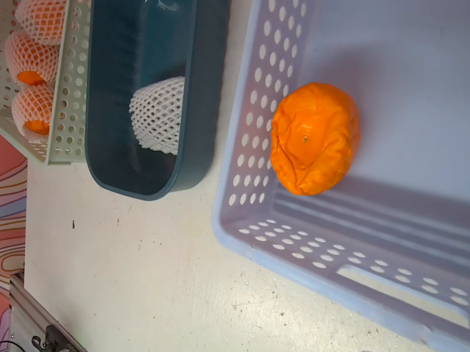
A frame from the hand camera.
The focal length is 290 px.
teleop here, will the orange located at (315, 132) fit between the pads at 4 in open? Yes
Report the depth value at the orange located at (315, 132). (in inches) 8.2
